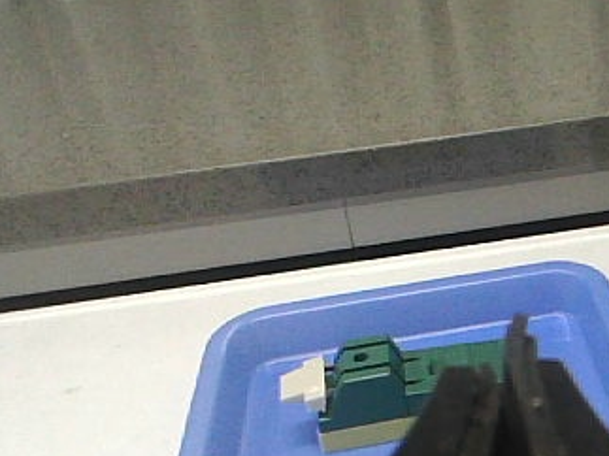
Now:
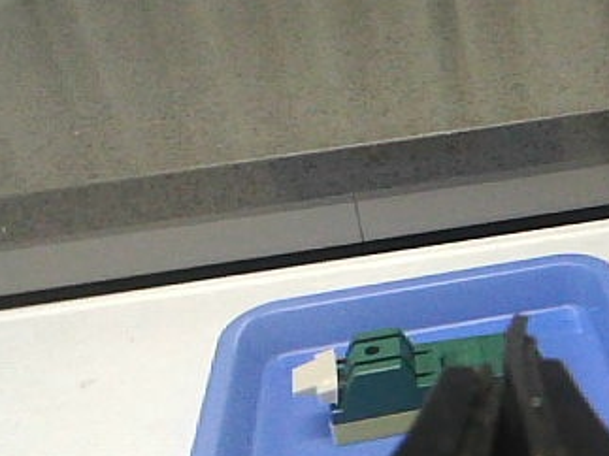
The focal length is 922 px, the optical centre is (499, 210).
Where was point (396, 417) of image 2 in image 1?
[385, 425]
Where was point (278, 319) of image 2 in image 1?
[266, 324]
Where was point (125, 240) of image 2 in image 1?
[113, 244]
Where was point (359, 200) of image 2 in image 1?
[349, 206]
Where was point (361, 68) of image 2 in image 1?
[352, 73]
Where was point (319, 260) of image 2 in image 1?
[309, 266]
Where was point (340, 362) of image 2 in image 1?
[328, 369]
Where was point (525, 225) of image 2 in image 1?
[515, 231]
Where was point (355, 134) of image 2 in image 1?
[346, 140]
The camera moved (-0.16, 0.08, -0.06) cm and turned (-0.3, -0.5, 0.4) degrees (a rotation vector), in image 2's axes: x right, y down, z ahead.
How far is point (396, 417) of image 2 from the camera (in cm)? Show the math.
Same point in image 1: (385, 425)
Lens distortion: small
Without the rotation = (385, 425) rotated by (0.3, 0.5, -0.4) degrees = (395, 420)
Shift in y = 420 - 417 = 3 px, too small to triangulate
Estimated depth ~ 52.7 cm
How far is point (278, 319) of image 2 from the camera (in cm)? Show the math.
Same point in image 1: (266, 324)
Lens distortion: small
Without the rotation = (266, 324) rotated by (0.3, 0.5, -0.4) degrees = (275, 320)
Shift in x = 275 - 278 = -3 px, too small to triangulate
Estimated depth ~ 60.9 cm
